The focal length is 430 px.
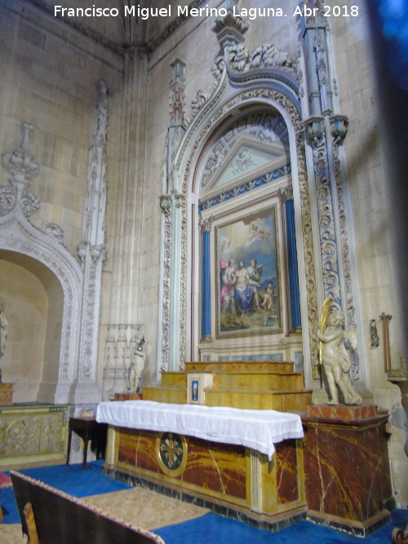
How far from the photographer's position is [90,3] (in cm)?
1120

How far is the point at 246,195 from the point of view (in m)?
8.13

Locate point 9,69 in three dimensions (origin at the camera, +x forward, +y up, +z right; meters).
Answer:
(9.20, 4.30, -4.13)

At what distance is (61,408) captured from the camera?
8.16m

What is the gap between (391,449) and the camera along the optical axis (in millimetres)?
4965

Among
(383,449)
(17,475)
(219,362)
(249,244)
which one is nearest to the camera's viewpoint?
(17,475)

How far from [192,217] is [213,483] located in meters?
5.49

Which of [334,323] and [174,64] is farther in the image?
[174,64]

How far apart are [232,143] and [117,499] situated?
6.62m

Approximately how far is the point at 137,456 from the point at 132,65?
9478 millimetres

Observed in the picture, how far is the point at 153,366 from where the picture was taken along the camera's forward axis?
8633 millimetres

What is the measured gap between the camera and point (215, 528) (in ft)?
14.3

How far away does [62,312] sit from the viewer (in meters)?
8.95

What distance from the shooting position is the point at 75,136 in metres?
9.95

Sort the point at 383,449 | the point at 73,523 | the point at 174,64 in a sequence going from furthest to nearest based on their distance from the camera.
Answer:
1. the point at 174,64
2. the point at 383,449
3. the point at 73,523

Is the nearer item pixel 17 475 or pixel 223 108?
pixel 17 475

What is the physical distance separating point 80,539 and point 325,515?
10.9ft

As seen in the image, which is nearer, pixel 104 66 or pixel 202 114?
pixel 202 114

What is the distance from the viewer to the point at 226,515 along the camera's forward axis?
15.3 feet

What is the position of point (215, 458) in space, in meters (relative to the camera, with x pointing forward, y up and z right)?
(5.05, -2.18, 0.13)

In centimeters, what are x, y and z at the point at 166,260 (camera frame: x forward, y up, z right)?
(892, 24, -78)

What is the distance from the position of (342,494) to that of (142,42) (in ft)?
36.9

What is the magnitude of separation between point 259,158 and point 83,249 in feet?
13.6
